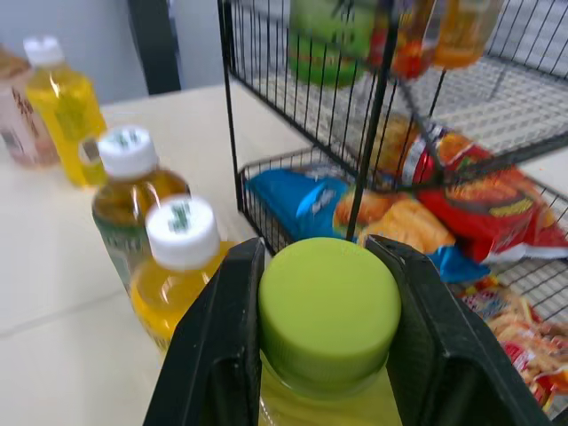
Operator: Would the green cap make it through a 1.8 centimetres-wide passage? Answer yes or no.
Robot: No
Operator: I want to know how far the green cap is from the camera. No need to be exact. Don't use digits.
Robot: Seven centimetres
